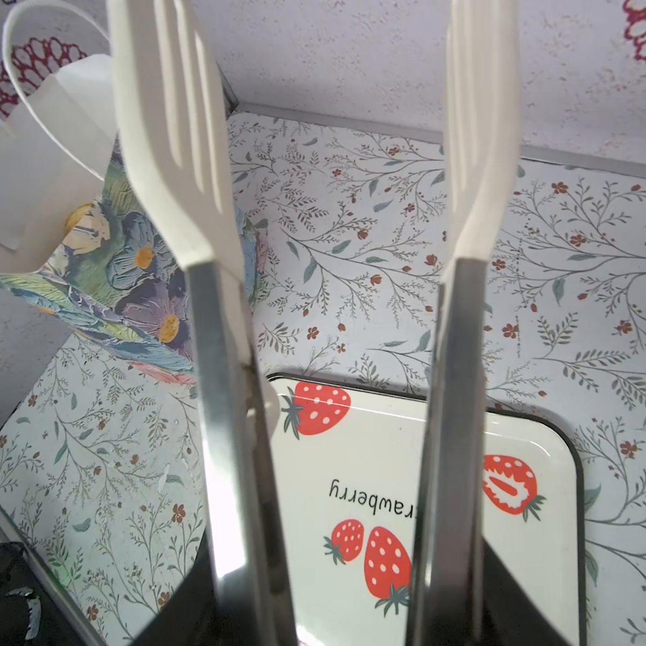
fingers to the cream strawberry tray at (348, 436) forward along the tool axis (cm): 23.8
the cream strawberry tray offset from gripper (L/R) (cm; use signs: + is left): -0.2
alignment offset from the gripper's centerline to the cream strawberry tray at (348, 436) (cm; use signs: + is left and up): (-0.2, -20.4)
